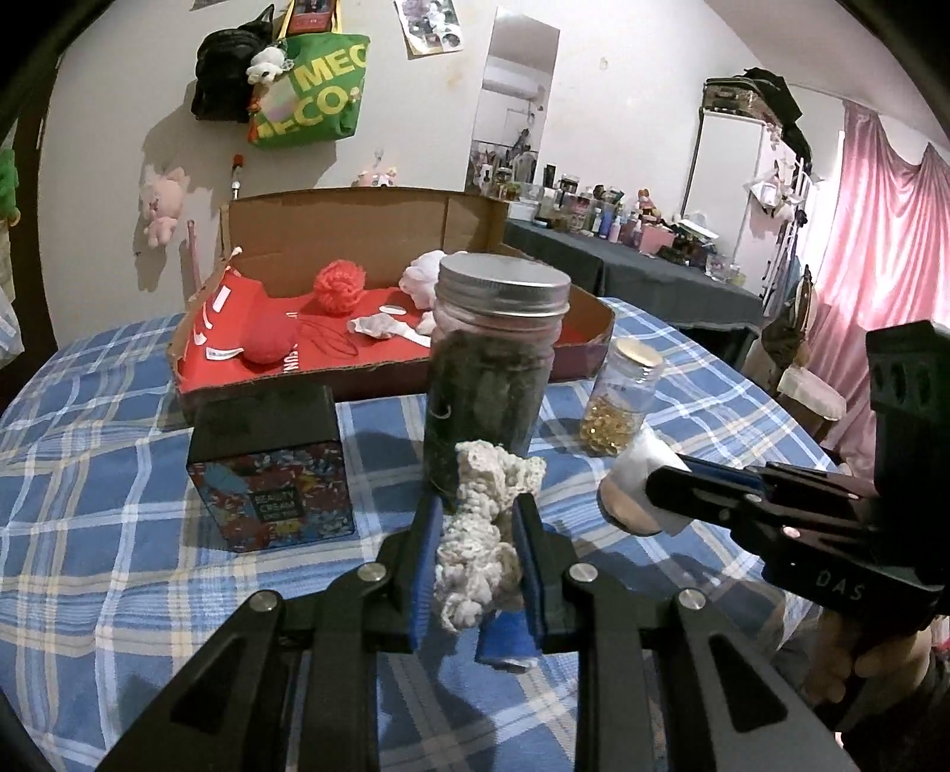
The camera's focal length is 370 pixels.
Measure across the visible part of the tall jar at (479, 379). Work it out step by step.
True size ≈ 5.3 cm
Opposite edges: (429, 376), (546, 385)
Size in pixels = √((546 - 429)² + (385 - 376)²) = 117 px
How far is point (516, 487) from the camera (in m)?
0.13
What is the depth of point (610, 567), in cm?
17.7
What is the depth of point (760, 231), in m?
1.30
